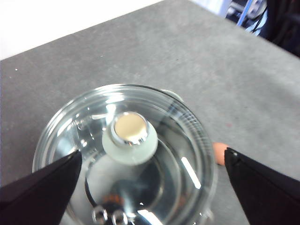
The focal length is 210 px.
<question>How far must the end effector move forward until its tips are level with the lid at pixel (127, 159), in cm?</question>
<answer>10.9 centimetres</answer>
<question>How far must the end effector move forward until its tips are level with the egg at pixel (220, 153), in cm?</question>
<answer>27.0 centimetres</answer>
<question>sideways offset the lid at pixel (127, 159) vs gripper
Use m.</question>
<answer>left by 0.032 metres</answer>
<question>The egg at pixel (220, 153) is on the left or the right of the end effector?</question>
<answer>right</answer>
